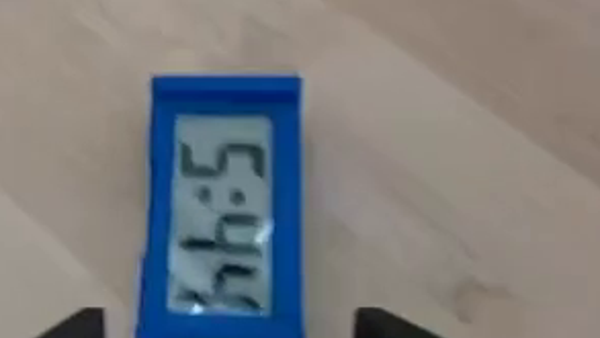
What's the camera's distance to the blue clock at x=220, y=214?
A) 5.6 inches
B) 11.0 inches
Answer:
A
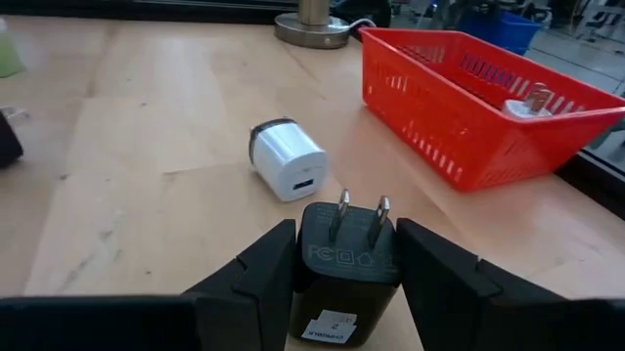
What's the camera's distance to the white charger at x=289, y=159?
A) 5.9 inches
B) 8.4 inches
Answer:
A
